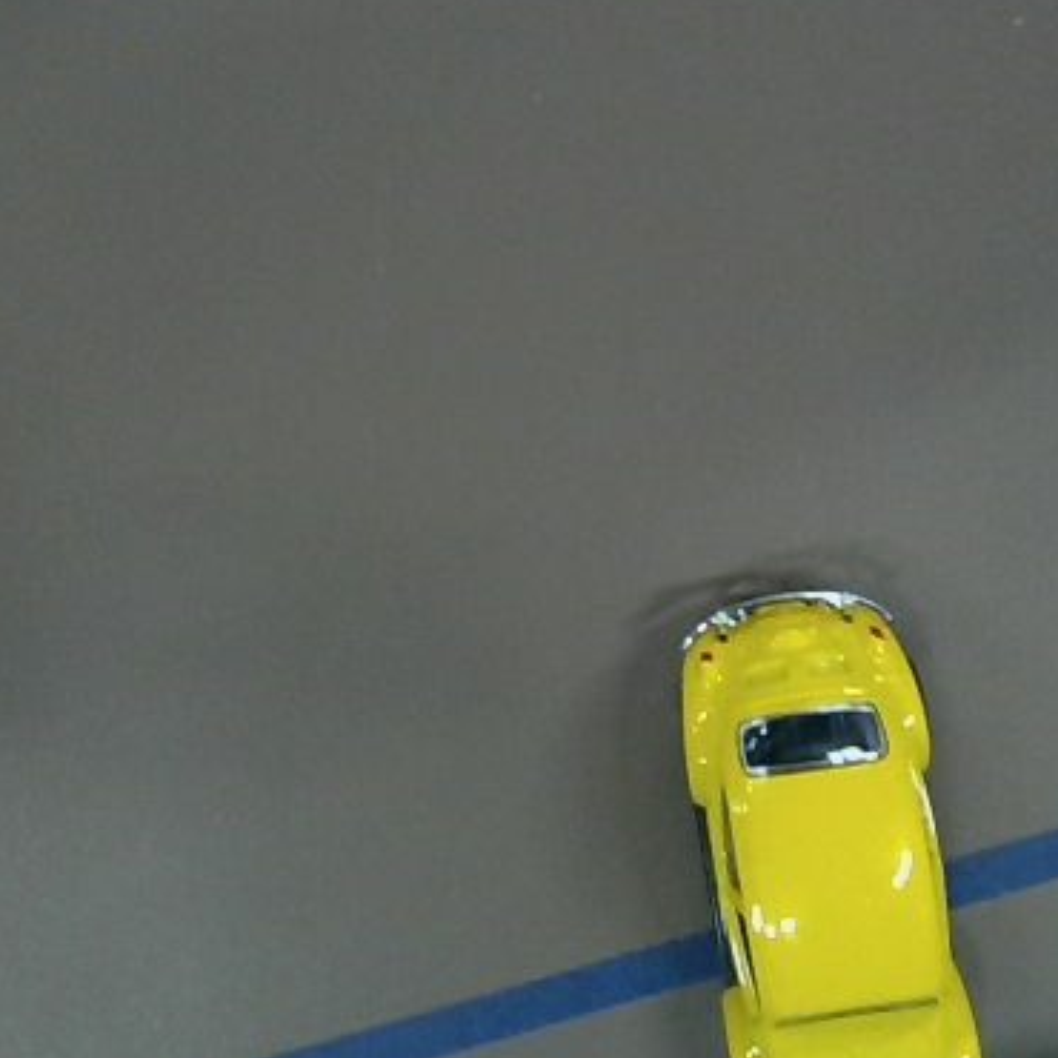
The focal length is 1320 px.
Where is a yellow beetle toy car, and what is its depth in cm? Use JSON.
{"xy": [807, 742], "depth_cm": 23.7}
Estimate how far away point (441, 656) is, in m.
0.273
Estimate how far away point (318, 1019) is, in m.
0.277
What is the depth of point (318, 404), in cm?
27.2
